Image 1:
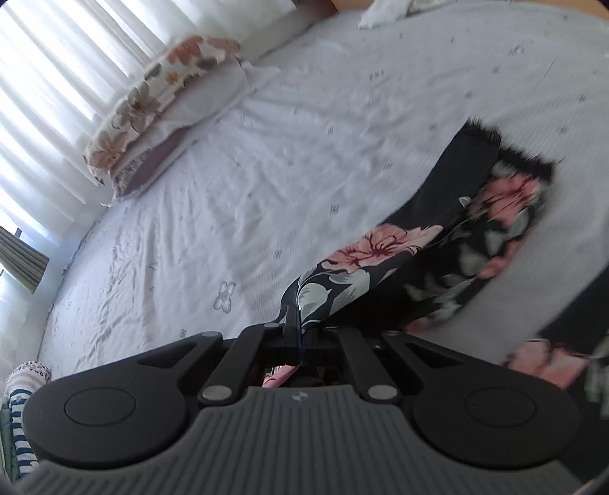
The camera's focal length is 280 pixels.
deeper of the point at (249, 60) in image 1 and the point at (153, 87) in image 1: The point at (249, 60) in image 1
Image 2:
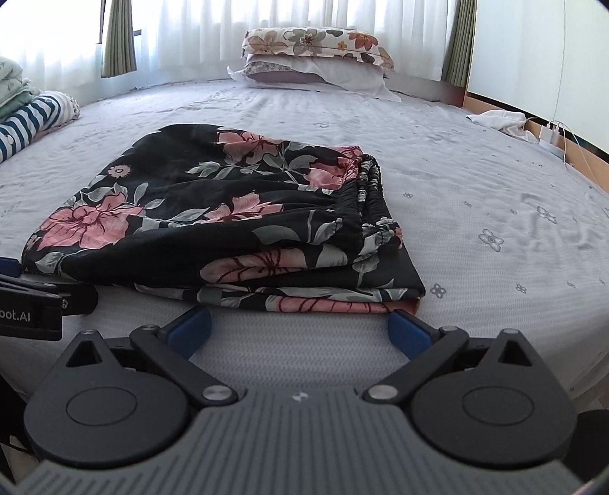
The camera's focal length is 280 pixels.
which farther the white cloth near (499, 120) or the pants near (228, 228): The white cloth
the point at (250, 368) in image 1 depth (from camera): 6.9 cm
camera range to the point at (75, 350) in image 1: 57.1 cm
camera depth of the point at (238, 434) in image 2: 4.3 cm
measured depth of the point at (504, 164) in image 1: 19.5 cm
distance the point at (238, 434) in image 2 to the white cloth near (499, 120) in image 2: 132.6 cm
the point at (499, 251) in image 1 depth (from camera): 16.3 cm
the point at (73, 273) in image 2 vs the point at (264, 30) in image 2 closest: The point at (73, 273) in image 2
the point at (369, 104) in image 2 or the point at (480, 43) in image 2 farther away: The point at (480, 43) in image 2
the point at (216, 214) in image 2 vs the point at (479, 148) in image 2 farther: The point at (479, 148) in image 2
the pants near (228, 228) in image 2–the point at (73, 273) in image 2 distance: 11.0 cm
